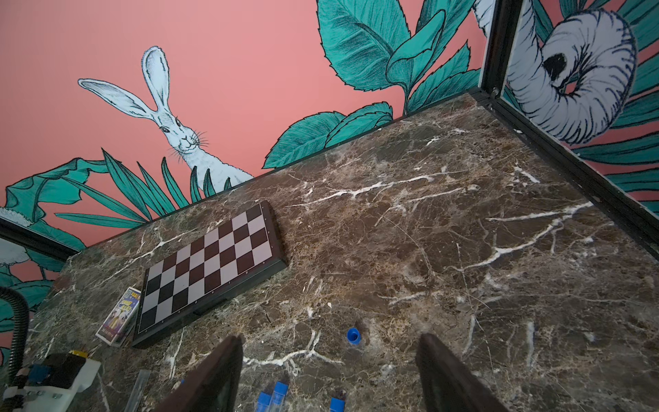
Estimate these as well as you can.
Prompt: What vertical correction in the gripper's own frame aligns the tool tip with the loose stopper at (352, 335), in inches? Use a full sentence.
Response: In the gripper's own frame, the vertical correction needed to align with the loose stopper at (352, 335) is 6.8 in down.

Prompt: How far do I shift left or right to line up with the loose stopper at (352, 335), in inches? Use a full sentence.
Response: The lateral shift required before the jaws line up with the loose stopper at (352, 335) is 1.3 in to the right.

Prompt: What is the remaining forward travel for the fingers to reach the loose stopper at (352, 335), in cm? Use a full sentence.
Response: Along the gripper's pointing direction, the loose stopper at (352, 335) lies ahead of the fingertips by 13.3 cm.

